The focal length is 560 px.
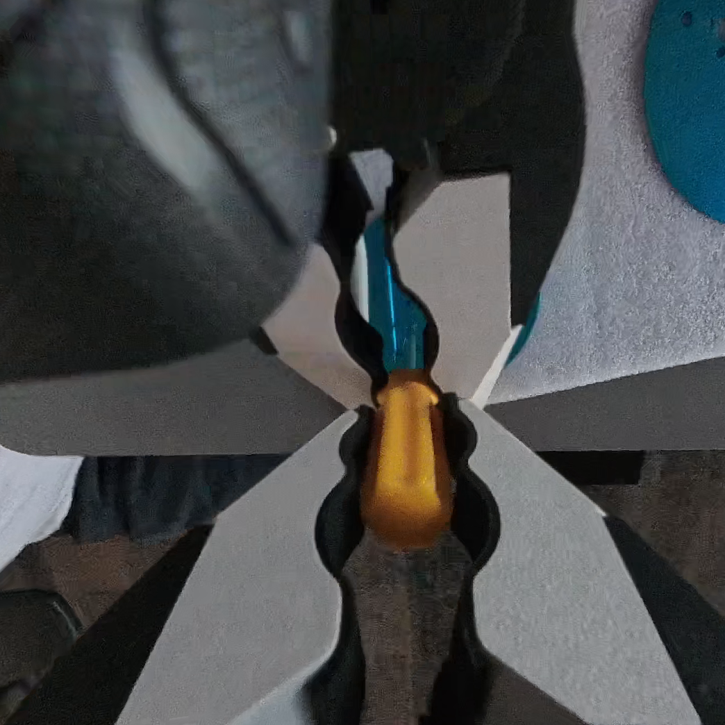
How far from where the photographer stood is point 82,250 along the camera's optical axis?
0.090ft

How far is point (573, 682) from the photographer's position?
61 mm

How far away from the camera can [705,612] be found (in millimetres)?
69

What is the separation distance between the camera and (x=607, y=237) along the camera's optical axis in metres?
0.225

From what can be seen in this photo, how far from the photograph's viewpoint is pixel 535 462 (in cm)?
10.5

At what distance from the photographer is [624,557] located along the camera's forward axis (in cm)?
8.0

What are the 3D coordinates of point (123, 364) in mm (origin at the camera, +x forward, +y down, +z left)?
(38, 1, 15)

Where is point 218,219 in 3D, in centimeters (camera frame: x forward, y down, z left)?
(2.9, -0.6, 0.6)

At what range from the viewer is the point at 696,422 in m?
0.250

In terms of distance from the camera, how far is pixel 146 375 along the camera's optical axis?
0.259 m

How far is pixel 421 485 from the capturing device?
0.102m

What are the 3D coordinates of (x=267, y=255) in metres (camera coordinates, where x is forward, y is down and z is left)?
(0.032, -0.005, 0.005)
